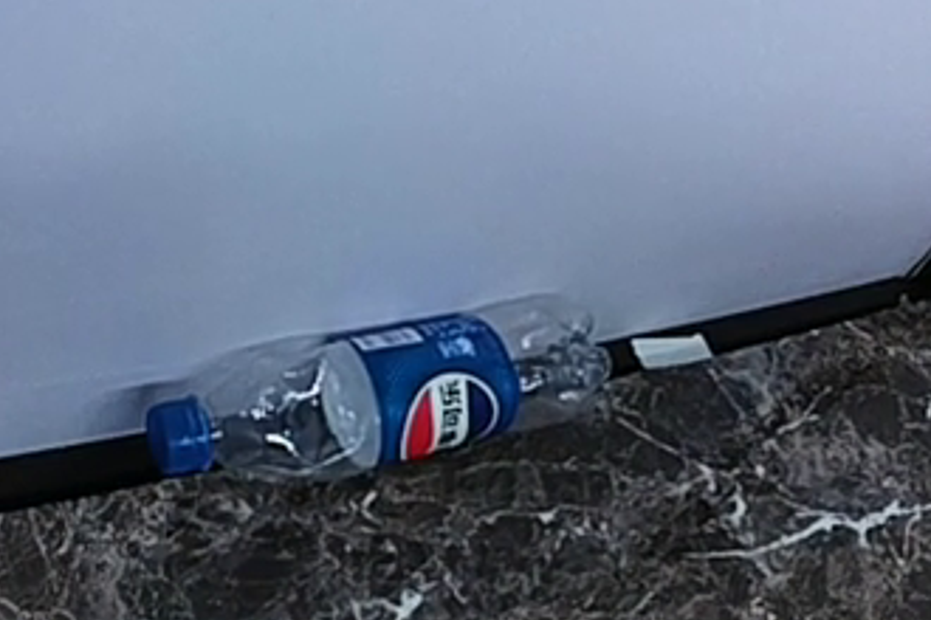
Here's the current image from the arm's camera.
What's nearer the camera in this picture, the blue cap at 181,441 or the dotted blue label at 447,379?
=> the blue cap
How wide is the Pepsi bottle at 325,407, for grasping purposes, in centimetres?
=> Around 6.0 centimetres across.
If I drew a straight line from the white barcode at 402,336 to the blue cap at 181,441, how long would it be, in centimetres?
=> I'd say 11.7 centimetres.
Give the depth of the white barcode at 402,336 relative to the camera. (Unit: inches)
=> 17.7 inches.
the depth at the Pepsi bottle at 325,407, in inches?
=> 16.1 inches.
